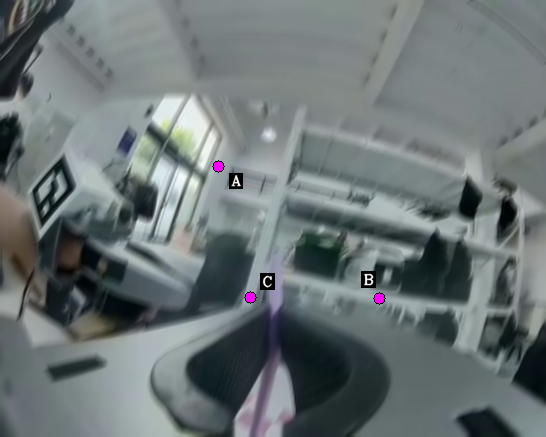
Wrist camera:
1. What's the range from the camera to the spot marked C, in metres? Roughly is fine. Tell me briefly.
Roughly 0.9 meters.
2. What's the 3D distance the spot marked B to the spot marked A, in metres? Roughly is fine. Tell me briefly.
approx 6.1 meters
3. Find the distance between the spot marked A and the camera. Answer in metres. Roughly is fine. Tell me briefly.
Around 6.0 meters.
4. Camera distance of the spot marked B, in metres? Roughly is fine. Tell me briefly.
0.8 meters from the camera.
